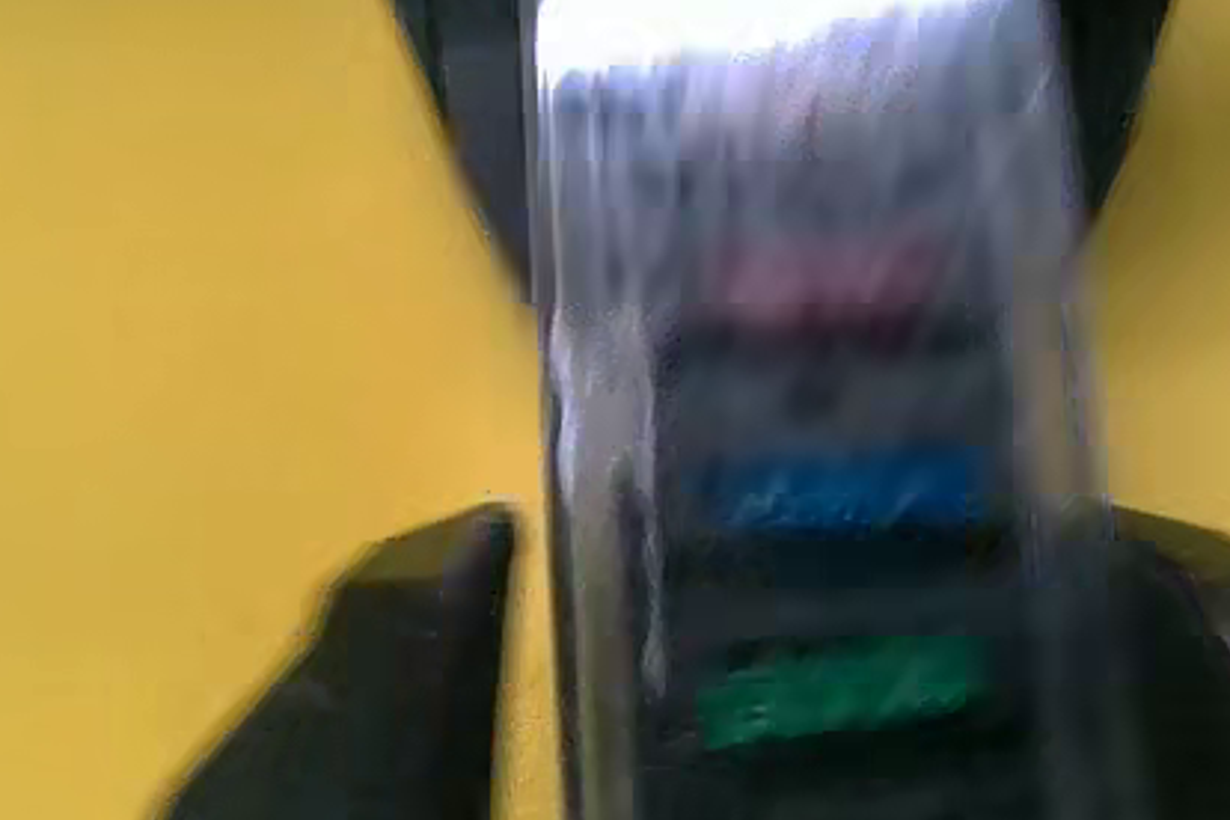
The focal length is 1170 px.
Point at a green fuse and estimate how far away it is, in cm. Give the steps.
Position in the image: (895, 681)
Opposite edges: (698, 710), (977, 671)
Apparent size = sqrt((977 - 698)^2 + (710 - 671)^2) = 282 px
True size ≈ 2.3 cm
Depth = focal length * true size / apparent size = 1170 * 2.3 / 282 = 9.5 cm
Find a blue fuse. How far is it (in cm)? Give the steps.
Position in the image: (922, 488)
Opposite edges: (705, 494), (978, 486)
Apparent size = sqrt((978 - 705)^2 + (494 - 486)^2) = 273 px
True size ≈ 2.3 cm
Depth = focal length * true size / apparent size = 1170 * 2.3 / 273 = 9.9 cm
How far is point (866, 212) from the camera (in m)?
0.102
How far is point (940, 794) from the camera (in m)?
0.092
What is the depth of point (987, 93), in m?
0.104
